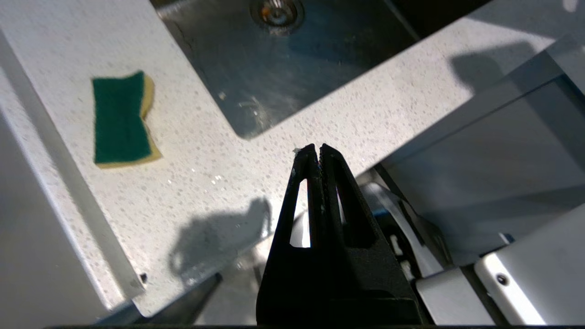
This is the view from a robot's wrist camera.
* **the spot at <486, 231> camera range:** 79.7 cm
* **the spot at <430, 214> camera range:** 96.0 cm
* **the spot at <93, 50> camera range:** 35.7 cm
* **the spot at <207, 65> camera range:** 58.9 cm
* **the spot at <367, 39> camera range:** 64.0 cm
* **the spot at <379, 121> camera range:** 35.5 cm
